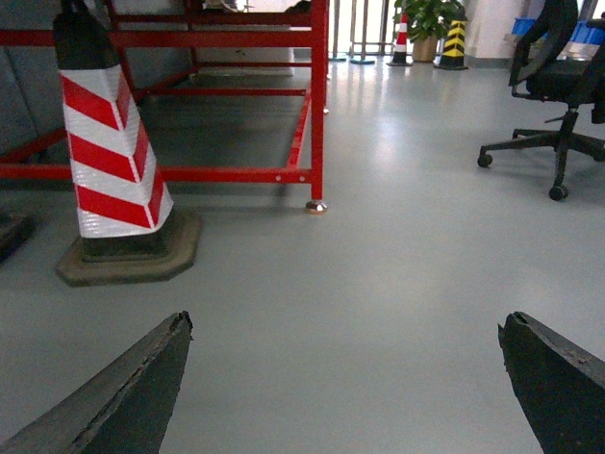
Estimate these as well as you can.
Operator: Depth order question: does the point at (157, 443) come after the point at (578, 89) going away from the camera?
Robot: No.
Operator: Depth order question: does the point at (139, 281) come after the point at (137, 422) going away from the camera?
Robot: Yes.
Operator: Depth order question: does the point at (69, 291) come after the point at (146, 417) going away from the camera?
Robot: Yes.
